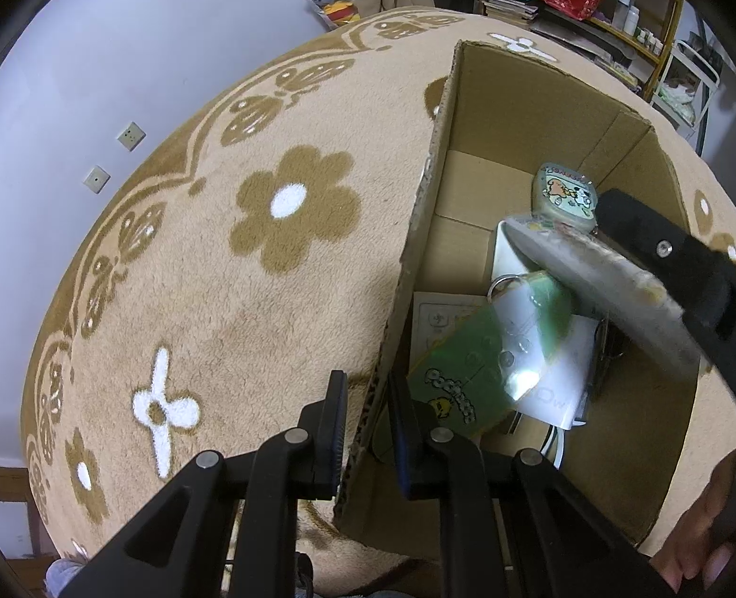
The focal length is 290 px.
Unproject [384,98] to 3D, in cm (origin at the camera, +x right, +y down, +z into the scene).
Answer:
(1.7, -20.3, 24.7)

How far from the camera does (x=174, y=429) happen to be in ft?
0.604

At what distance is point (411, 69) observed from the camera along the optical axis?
259 mm

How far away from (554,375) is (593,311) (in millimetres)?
42

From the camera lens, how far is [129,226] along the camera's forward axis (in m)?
0.267

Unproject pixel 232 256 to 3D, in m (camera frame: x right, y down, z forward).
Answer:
(-0.109, -0.035, 0.217)

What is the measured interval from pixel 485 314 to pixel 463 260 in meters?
0.054

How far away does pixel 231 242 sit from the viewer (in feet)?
0.725

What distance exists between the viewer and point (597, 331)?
0.393ft

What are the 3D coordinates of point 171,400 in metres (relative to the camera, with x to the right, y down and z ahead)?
(-0.161, 0.082, 0.191)

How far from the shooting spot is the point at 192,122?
315 millimetres

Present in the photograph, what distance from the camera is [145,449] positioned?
0.181 meters

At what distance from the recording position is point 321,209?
217 mm

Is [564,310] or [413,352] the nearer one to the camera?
[564,310]

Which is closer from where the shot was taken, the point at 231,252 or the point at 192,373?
the point at 192,373

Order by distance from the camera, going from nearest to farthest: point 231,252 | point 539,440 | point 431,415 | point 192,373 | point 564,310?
point 431,415 < point 564,310 < point 539,440 < point 192,373 < point 231,252

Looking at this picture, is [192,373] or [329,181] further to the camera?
[329,181]

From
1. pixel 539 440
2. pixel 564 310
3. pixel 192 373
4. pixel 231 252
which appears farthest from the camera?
pixel 231 252

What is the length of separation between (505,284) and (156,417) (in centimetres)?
28.8

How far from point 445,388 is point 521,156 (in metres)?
0.187

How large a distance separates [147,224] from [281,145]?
0.578 feet

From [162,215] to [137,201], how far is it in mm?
93

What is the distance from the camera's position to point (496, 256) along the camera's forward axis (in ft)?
0.559
